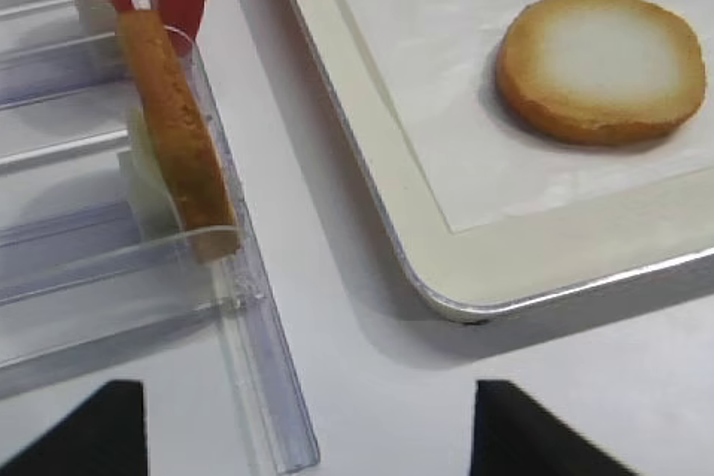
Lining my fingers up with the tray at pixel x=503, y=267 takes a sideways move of 9 cm to the right.
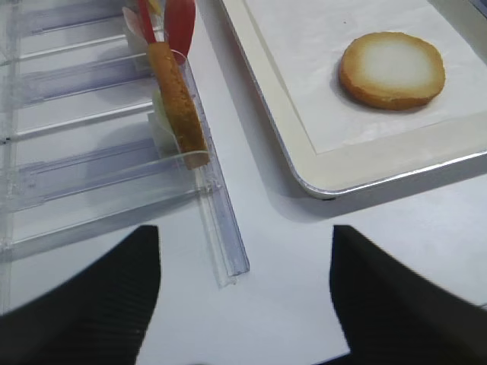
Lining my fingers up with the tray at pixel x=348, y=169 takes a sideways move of 9 cm to the right.
